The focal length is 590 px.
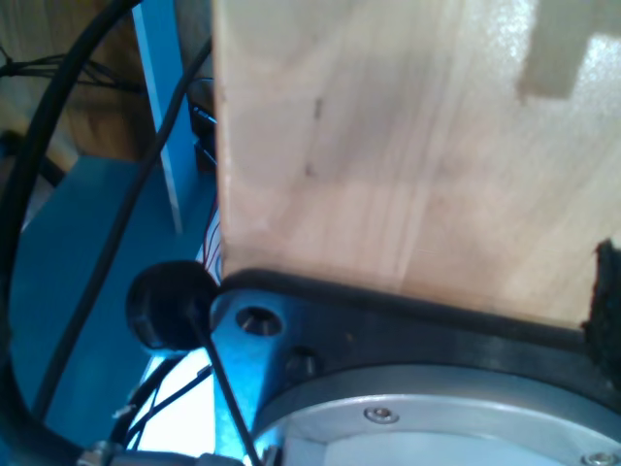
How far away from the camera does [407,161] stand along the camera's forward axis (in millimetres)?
109

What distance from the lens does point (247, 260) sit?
13.5cm

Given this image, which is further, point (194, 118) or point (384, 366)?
point (194, 118)

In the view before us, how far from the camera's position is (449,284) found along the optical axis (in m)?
0.129

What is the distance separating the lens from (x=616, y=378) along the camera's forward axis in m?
0.122

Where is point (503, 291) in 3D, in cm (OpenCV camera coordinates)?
(4.2, 1.2, 12.8)

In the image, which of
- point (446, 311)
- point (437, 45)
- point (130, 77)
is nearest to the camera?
point (437, 45)

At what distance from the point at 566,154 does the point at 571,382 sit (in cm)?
6.0

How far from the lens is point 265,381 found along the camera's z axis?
16.1 centimetres

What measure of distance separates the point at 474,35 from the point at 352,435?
0.102 m

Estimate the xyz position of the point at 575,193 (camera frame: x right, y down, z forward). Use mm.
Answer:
(48, -8, 108)

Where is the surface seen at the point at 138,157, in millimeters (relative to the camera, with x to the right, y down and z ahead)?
(-333, -155, 1164)

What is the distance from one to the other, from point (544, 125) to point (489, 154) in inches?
0.40

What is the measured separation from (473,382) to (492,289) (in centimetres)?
2.3

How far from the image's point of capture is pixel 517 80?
0.313ft

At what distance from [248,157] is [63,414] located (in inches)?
33.86

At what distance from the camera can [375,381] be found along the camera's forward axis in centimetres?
14.1

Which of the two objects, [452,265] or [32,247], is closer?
[452,265]

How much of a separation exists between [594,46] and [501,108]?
0.63 inches

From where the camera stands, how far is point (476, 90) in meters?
0.098

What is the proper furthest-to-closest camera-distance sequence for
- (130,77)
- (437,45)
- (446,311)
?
(130,77)
(446,311)
(437,45)

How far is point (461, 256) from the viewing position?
123 millimetres
